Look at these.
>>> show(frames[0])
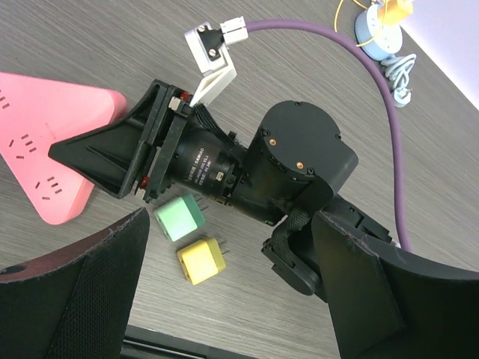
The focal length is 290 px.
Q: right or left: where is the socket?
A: left
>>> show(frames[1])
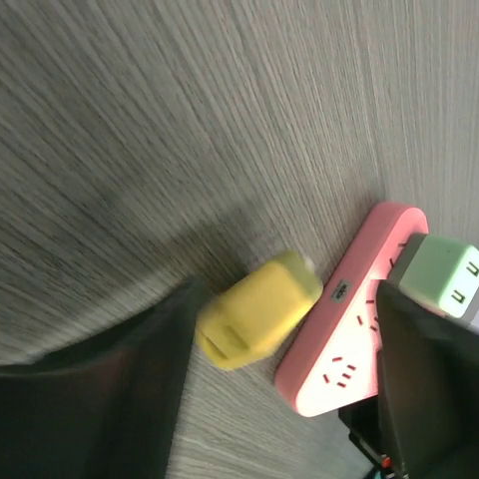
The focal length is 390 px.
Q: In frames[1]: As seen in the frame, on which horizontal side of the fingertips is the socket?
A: right
